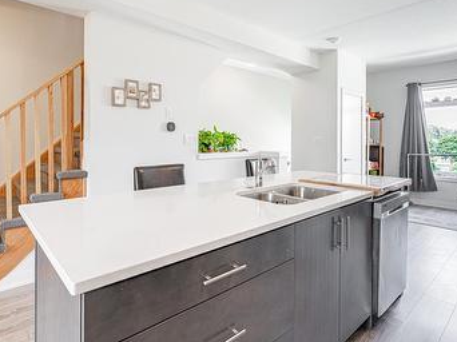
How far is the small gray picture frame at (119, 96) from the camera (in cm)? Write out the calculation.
Endpoints: (118, 86), (118, 107)
Real size ≈ 19.0 cm
Apparent size = 107 - 86 = 21 px
Focal length ≈ 310 px
Distance = focal length · real size / apparent size = 310 · 19.0 / 21 = 280.5 cm
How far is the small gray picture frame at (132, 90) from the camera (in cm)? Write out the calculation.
Endpoints: (131, 79), (131, 99)
Real size ≈ 19.5 cm
Apparent size = 99 - 79 = 20 px
Distance = focal length · real size / apparent size = 310 · 19.5 / 20 = 302.2 cm
